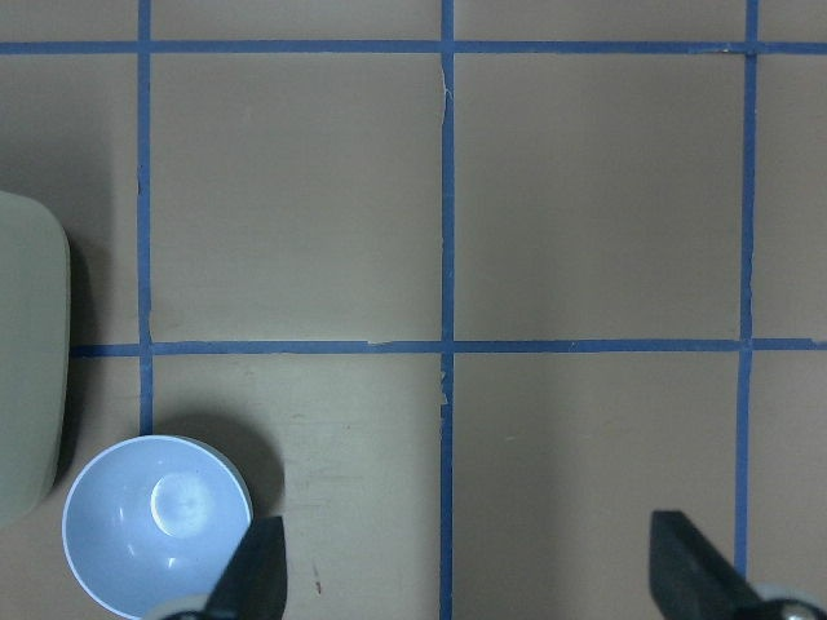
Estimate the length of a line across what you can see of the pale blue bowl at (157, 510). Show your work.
Actual span ≈ 12.7 cm
Edges: (125, 442), (183, 595)
Span in the image = sqrt((183 - 125)^2 + (595 - 442)^2) = 164 px
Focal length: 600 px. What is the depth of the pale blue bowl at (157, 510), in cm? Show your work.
Depth = focal length * actual span / span in the image = 600 * 12.7 / 164 = 46.5 cm
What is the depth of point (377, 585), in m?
0.483
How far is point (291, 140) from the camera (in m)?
0.476
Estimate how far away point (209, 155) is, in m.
0.475
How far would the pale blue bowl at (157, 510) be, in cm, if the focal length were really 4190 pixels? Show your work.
Depth = focal length * actual span / span in the image = 4190 * 12.7 / 164 = 324.5 cm
